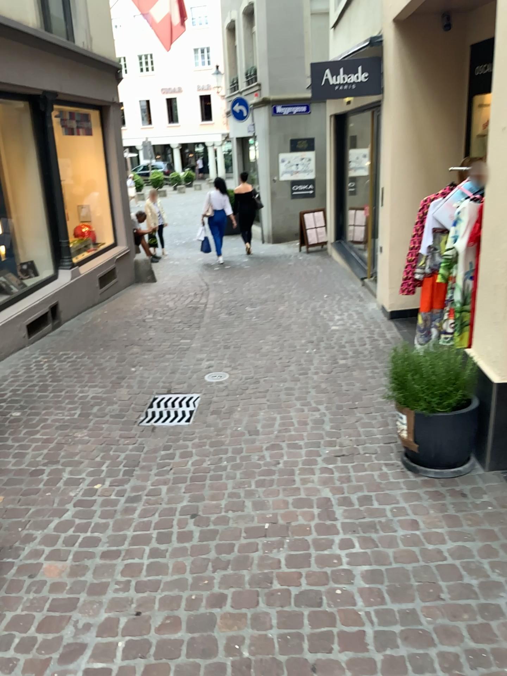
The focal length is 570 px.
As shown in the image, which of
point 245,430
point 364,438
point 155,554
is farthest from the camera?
point 245,430

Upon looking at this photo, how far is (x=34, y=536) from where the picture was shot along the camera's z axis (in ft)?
8.69

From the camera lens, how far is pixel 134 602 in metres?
2.22

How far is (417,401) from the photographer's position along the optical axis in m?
2.89

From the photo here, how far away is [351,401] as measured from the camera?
13.3ft

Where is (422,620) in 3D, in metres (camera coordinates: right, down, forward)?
(0.61, 1.04, 2.03)

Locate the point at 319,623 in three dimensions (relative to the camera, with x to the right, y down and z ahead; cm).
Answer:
(24, 106, 206)

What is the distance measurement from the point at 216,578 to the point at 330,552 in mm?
499

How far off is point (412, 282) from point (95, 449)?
238 centimetres

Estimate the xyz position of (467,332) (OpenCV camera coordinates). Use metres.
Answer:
(1.34, 0.01, 3.54)

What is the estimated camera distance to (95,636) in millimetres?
2064

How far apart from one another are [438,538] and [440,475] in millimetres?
541

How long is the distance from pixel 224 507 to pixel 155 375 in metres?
2.18

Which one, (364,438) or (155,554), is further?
(364,438)

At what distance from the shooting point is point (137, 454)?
346 centimetres

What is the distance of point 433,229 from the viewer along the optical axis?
3.63 metres

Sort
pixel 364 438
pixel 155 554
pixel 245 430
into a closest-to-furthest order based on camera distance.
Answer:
1. pixel 155 554
2. pixel 364 438
3. pixel 245 430

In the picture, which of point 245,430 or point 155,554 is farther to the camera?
point 245,430

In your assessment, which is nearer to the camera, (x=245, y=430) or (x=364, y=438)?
(x=364, y=438)

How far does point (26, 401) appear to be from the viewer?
4.32 meters

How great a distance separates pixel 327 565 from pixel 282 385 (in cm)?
213

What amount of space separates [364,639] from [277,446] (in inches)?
60.6

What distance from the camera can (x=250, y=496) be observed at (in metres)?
2.91
